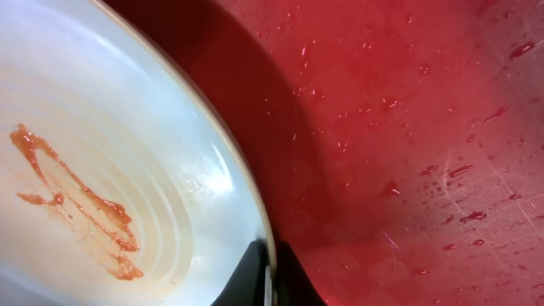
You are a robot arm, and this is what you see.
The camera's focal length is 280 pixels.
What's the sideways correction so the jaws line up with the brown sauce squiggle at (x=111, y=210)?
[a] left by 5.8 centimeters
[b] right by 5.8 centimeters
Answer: [a]
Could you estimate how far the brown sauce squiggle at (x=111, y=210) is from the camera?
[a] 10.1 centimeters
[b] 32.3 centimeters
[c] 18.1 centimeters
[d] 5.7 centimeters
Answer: [a]
